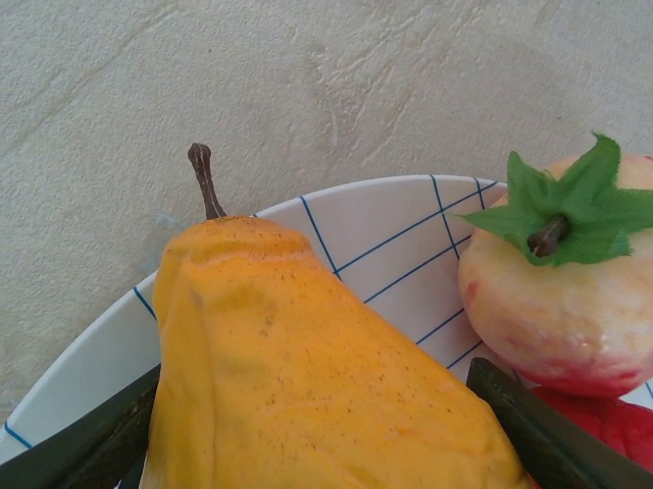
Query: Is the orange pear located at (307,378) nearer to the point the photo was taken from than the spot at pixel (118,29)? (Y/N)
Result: Y.
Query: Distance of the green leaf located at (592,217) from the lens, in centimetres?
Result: ~8.1 centimetres.
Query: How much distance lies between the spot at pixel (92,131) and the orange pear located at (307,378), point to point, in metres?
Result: ~0.083 metres.
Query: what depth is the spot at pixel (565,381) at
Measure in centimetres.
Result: ~8.7 centimetres.
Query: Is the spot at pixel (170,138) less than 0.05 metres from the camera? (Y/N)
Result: N.
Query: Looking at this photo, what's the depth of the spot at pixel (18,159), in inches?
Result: ~3.8 inches.
